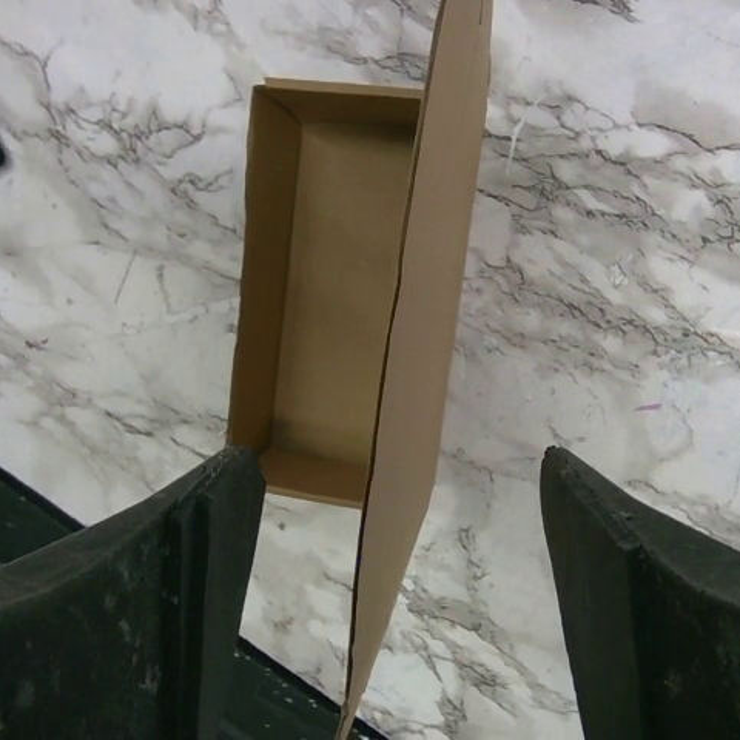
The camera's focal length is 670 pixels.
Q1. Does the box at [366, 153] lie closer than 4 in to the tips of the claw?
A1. No.

